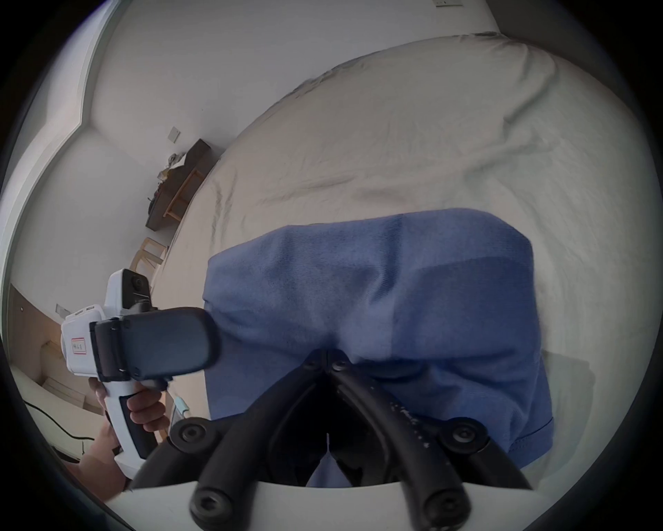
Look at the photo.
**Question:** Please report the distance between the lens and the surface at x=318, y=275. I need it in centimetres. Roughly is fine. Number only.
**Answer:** 12

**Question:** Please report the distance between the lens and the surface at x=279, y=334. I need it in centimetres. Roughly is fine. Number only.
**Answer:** 12

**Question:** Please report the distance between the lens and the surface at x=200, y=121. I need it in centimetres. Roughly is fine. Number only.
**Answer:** 106

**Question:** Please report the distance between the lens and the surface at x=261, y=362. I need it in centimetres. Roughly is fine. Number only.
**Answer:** 12

